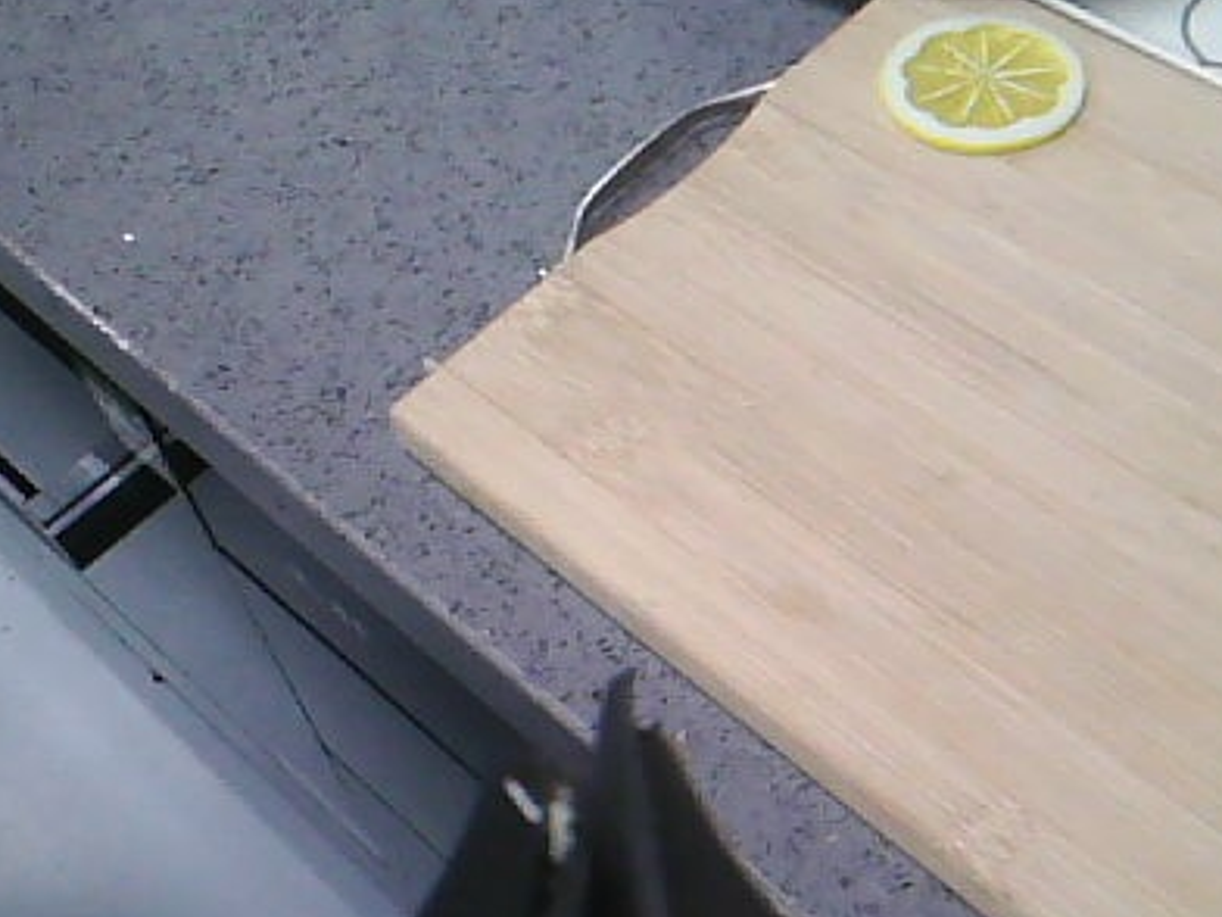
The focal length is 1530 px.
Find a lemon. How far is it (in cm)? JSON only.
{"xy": [974, 82], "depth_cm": 45.3}
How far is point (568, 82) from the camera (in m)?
0.499
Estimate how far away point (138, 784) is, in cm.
125.4
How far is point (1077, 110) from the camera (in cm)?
44.3
